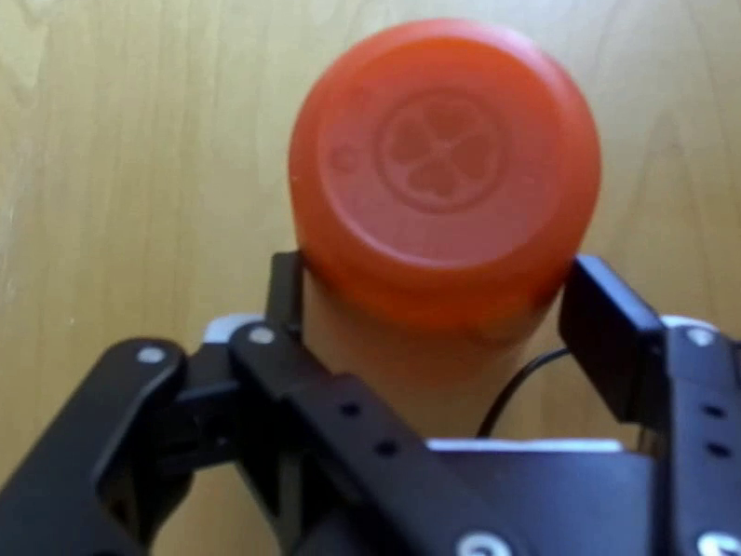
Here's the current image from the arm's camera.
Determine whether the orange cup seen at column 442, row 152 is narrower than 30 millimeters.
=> No.
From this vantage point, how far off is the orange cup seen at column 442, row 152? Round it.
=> Approx. 14 centimeters.
